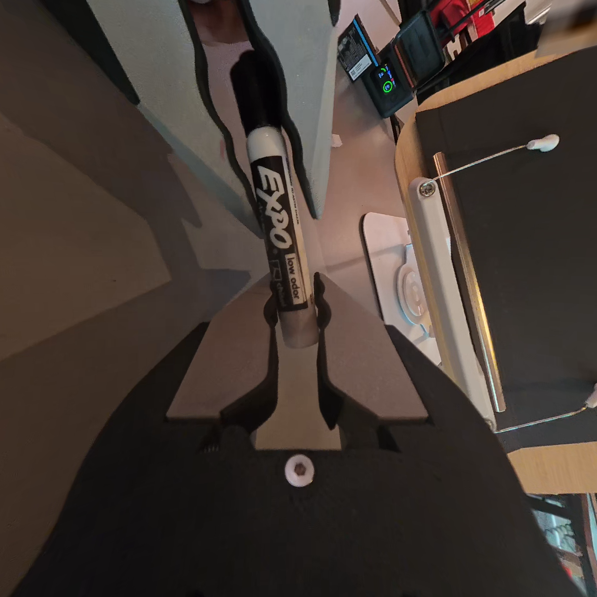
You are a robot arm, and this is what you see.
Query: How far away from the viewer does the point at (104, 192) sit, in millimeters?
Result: about 129 millimeters
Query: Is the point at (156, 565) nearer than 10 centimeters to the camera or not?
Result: yep
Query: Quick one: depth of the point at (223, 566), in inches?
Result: about 1.5 inches
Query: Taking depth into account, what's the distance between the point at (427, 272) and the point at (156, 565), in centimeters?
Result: about 22.2 centimeters
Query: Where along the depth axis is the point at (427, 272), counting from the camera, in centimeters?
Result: about 20.8 centimeters
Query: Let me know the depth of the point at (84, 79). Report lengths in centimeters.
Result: about 13.1 centimeters
